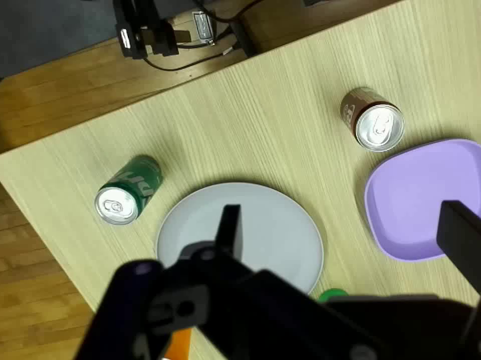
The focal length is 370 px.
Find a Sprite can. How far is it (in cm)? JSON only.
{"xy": [125, 195], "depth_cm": 45.0}
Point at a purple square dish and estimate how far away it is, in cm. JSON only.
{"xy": [443, 170], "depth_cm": 53.2}
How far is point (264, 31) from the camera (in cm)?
122.0
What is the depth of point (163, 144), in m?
0.534
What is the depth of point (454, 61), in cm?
47.9
